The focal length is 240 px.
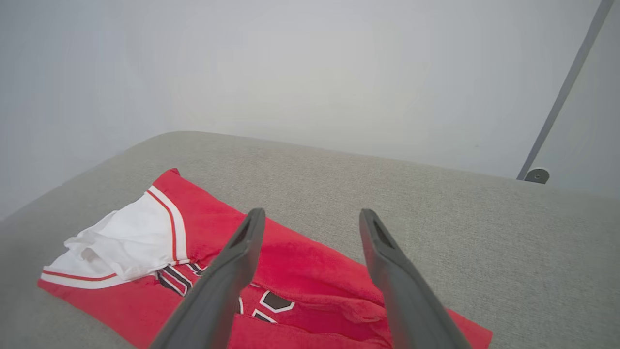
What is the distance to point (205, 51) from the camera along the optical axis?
740mm

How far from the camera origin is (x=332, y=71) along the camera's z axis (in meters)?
0.62

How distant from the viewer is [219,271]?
0.233 ft

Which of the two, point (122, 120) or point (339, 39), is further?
point (122, 120)

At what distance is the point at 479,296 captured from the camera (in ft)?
0.69

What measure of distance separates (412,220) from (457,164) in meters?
0.41

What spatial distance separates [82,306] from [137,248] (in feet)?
0.29

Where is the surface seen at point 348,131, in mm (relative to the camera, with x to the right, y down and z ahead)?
(118, -123, 695)

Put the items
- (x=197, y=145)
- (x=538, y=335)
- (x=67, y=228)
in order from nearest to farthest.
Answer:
(x=538, y=335)
(x=67, y=228)
(x=197, y=145)

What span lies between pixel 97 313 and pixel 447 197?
0.43 m

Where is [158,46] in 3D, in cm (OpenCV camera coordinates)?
(-47.9, -40.7, 75.1)

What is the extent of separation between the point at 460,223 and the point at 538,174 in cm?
46.8

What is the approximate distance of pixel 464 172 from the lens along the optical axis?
0.37 m

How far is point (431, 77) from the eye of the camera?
521mm

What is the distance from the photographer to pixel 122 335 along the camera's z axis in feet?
0.71

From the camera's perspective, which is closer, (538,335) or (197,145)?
(538,335)

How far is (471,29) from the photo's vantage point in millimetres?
440

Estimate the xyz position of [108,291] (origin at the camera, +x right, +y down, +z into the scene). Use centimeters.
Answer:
(-20.8, 12.3, 24.2)

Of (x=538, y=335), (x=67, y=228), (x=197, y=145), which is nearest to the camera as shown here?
(x=538, y=335)

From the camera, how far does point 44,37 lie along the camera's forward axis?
742mm

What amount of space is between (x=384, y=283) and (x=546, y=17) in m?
0.57

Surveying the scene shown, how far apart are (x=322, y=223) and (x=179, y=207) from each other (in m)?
0.19

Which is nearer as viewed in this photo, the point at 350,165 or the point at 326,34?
the point at 350,165
